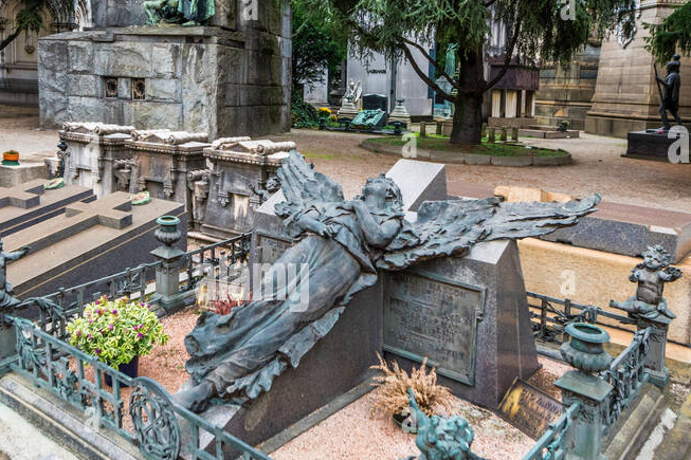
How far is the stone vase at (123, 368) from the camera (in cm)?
613.3
